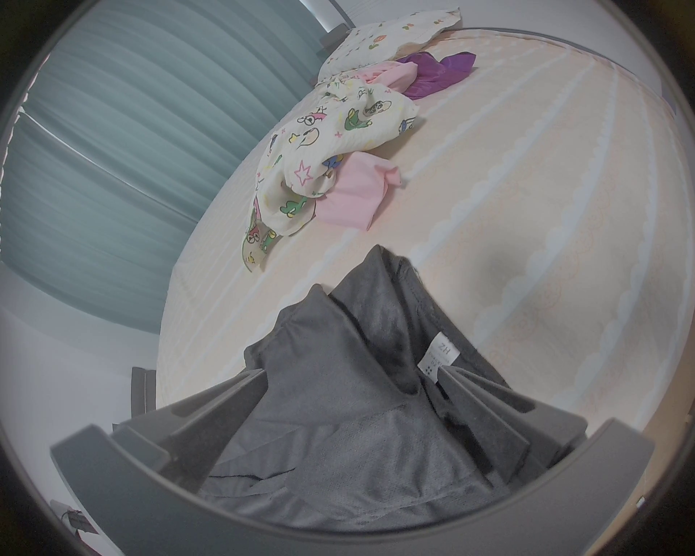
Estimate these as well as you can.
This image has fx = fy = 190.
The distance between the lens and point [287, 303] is 22.0 cm.
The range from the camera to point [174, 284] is 79.9 cm.
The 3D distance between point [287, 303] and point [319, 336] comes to 7.3 cm.
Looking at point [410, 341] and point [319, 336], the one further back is point [319, 336].
